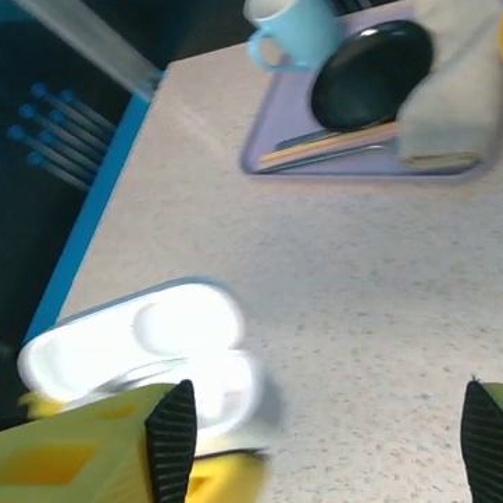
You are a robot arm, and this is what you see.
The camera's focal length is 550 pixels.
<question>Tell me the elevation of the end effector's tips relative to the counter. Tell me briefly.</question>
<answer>To bring its tips level with the counter, the hand must descend 32.1 cm.</answer>
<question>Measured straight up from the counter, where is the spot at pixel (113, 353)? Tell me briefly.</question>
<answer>Relative to the counter, the height of the spot at pixel (113, 353) is 31.1 cm.</answer>
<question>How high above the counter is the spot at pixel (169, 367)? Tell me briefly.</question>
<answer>Measured up from the counter, the spot at pixel (169, 367) is at 30.3 cm.</answer>
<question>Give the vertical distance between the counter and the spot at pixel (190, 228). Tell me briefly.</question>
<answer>Measured up from the counter, the spot at pixel (190, 228) is at 0.0 cm.</answer>
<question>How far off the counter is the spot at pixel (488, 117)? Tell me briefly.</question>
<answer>The spot at pixel (488, 117) is 3.0 cm above the counter.</answer>
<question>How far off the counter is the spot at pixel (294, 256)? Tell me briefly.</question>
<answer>The spot at pixel (294, 256) is 0.0 cm above the counter.</answer>
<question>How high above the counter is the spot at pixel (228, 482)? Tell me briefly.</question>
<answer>Measured up from the counter, the spot at pixel (228, 482) is at 28.7 cm.</answer>
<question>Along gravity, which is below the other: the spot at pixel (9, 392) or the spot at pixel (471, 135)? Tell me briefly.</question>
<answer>The one that's lower is the spot at pixel (471, 135).</answer>
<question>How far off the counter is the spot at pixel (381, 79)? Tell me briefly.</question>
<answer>The spot at pixel (381, 79) is 1.5 cm above the counter.</answer>
